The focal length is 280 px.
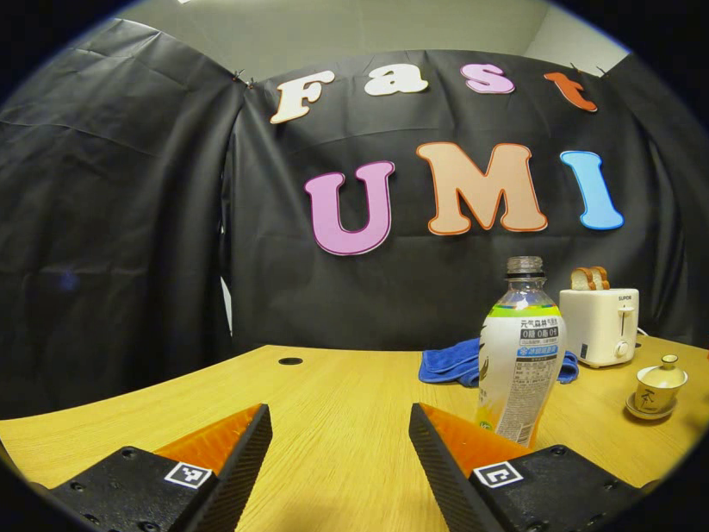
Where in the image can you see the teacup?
(659, 389)

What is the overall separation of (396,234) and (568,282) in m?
0.567

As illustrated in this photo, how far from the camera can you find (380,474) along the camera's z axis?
0.632ft

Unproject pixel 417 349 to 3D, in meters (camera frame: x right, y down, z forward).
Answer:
(0.194, 0.286, 0.791)

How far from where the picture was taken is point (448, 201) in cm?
76.8

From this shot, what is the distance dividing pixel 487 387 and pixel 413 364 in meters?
0.463

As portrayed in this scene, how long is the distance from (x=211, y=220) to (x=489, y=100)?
1.114m

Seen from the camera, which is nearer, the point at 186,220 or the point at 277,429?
the point at 277,429

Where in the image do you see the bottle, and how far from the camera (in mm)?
[521,351], 141 mm

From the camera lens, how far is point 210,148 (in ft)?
2.862

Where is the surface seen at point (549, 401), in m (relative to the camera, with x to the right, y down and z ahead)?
(0.303, 0.225, 0.295)

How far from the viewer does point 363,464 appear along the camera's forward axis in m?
0.213

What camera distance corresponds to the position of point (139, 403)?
292mm

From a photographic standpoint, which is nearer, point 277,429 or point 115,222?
point 277,429

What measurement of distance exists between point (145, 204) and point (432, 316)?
94.2 centimetres

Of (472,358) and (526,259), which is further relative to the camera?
(472,358)

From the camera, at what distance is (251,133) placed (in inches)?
39.69

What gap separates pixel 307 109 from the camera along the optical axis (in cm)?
97.7

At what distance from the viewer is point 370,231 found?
0.856 meters
